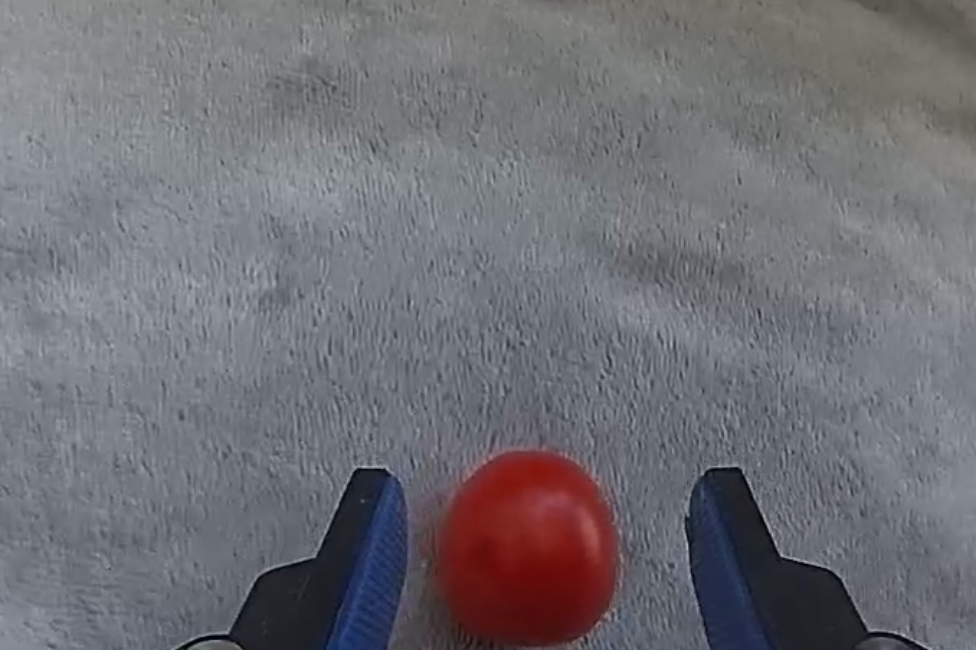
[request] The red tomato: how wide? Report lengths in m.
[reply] 0.028 metres
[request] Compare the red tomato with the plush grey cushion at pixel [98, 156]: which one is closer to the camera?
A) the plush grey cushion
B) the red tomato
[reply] B) the red tomato
